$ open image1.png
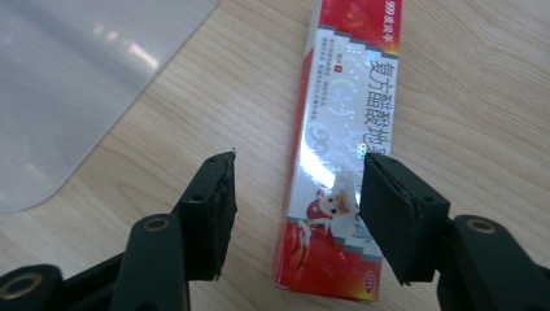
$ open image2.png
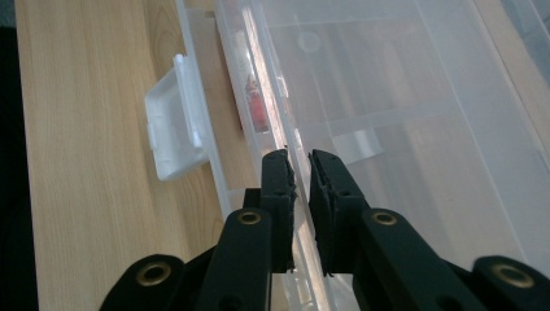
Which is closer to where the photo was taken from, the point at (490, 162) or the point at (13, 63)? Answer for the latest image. The point at (490, 162), by the look of it.
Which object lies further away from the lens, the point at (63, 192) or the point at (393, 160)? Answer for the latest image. The more distant is the point at (63, 192).
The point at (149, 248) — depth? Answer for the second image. Somewhere near 8.8 in.
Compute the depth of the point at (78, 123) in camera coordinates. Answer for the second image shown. Approximately 9.4 in.
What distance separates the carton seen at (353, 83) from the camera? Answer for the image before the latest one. Roughly 4.9 in from the viewpoint.
